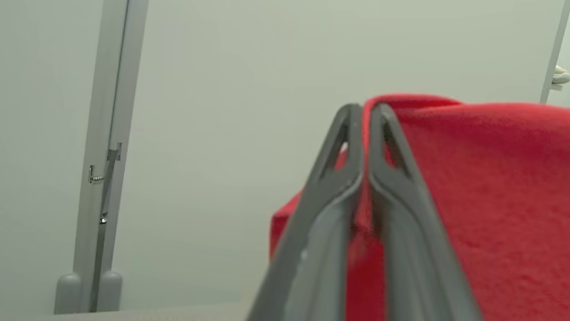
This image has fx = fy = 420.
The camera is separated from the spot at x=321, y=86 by 83.5 centimetres.
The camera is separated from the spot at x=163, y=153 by 81.0 centimetres.
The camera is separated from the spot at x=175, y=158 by 81.8 centimetres.
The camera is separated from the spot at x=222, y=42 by 76.8 centimetres.
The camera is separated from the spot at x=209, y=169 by 83.8 centimetres.
